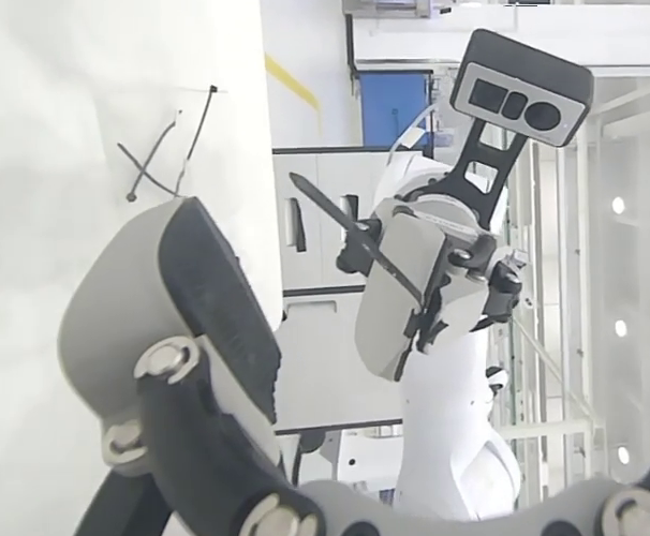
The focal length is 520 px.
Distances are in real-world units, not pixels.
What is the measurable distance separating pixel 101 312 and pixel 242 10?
55.2 centimetres

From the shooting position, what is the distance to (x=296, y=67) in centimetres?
306.1

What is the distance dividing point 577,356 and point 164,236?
5.651 m

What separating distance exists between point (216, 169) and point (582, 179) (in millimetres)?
4926

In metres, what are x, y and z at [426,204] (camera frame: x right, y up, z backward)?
(0.056, 0.035, -0.264)

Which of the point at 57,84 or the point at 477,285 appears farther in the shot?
the point at 57,84

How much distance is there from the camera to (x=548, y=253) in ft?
16.321

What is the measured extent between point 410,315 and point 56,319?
0.683 ft

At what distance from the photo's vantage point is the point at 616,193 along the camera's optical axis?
4.291 meters

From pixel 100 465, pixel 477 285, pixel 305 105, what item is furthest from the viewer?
pixel 305 105

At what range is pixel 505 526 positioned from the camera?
61mm

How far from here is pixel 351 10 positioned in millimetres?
3948

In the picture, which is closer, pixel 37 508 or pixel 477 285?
pixel 477 285

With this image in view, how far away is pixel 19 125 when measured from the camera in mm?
274

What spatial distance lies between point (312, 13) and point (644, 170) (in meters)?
3.265

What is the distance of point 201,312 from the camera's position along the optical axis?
0.100 m

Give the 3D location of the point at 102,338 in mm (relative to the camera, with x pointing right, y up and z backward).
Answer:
(-35, -11, -96)

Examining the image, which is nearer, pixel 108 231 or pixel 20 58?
pixel 20 58

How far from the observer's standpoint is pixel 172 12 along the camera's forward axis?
415 millimetres

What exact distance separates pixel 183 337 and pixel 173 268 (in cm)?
1.4

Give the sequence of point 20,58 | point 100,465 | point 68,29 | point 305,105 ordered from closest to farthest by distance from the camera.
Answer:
1. point 20,58
2. point 68,29
3. point 100,465
4. point 305,105

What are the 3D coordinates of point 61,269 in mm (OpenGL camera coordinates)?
(-133, 2, -304)

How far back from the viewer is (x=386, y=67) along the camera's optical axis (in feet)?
13.035
